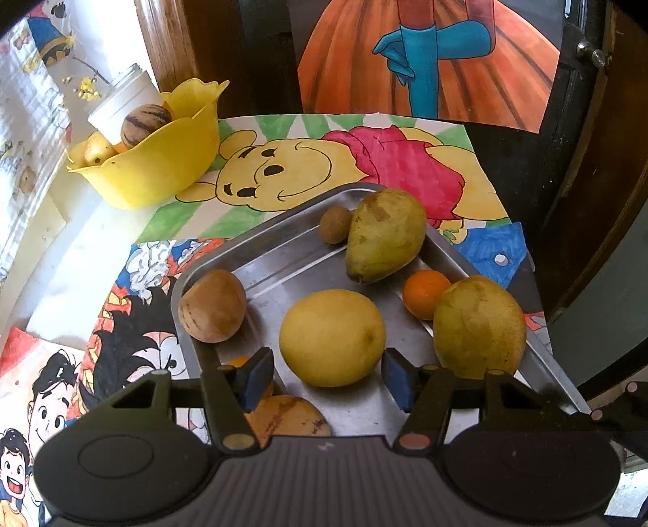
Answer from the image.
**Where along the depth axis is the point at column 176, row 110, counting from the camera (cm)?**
~33.1 centimetres

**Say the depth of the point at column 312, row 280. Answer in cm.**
~22.1 centimetres

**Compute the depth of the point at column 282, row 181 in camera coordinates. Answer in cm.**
~30.5 centimetres

